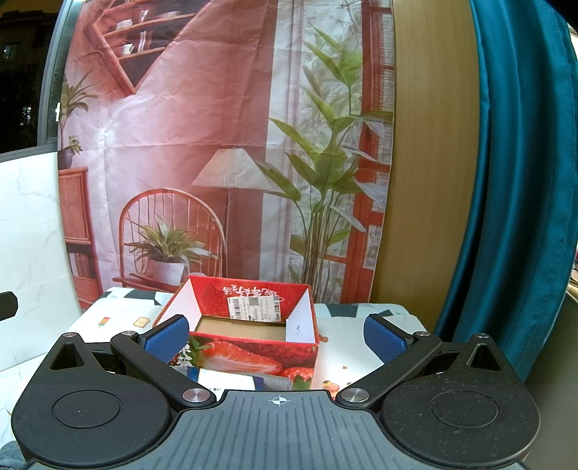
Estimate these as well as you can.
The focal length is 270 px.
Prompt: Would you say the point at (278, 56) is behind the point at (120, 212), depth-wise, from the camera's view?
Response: no

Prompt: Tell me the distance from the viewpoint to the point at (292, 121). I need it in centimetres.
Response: Approximately 72.6 cm.

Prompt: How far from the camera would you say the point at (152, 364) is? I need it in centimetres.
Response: The point at (152, 364) sits about 6.9 cm away.

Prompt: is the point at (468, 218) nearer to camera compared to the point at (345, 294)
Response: yes

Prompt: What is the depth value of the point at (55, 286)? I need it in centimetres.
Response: Approximately 100.4 cm.

